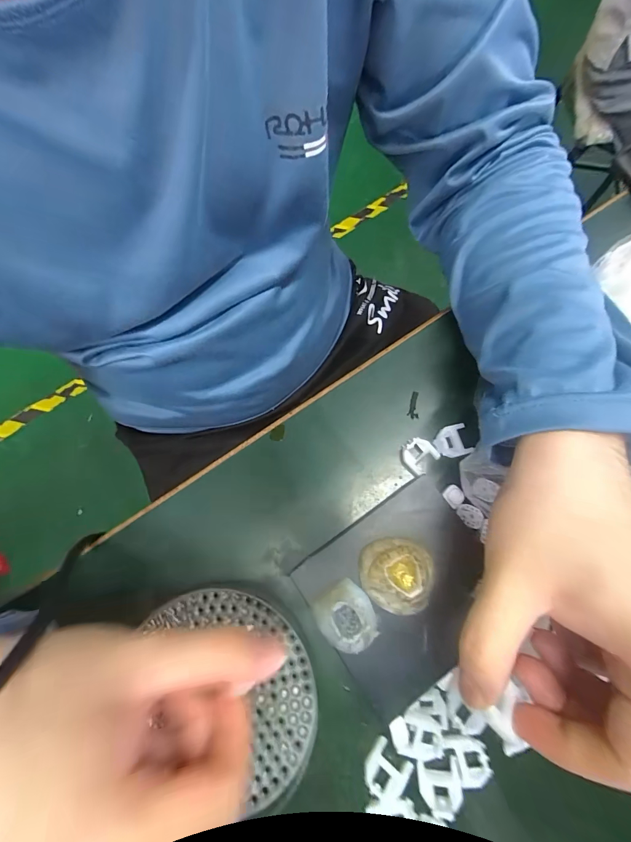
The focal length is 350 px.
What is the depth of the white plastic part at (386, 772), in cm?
19.2
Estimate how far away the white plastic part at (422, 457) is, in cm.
24.3
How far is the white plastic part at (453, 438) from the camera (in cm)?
24.1
